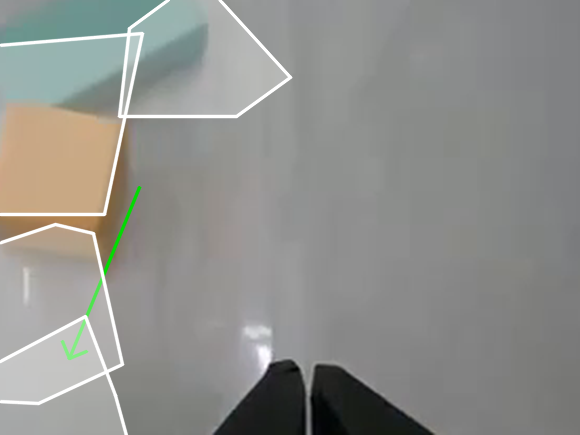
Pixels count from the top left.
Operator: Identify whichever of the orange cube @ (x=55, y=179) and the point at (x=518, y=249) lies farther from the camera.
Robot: Depth comparison of the orange cube @ (x=55, y=179) and the point at (x=518, y=249): the farther is the point at (x=518, y=249).
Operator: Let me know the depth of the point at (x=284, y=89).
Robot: The camera is separated from the point at (x=284, y=89) by 213mm.
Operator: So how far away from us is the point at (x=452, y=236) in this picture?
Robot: In camera coordinates, the point at (x=452, y=236) has a depth of 209mm.
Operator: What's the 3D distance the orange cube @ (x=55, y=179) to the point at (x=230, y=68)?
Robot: A straight line from the orange cube @ (x=55, y=179) to the point at (x=230, y=68) would be 72mm long.
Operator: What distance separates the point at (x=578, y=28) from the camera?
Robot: Seen from the camera, the point at (x=578, y=28) lies at a depth of 239mm.
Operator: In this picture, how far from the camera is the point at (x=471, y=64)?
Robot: The point at (x=471, y=64) lies at roughly 228mm from the camera.
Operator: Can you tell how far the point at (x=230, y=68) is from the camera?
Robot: The point at (x=230, y=68) appears at a camera distance of 212mm.
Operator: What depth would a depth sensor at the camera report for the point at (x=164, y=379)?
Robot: Seen from the camera, the point at (x=164, y=379) lies at a depth of 181mm.
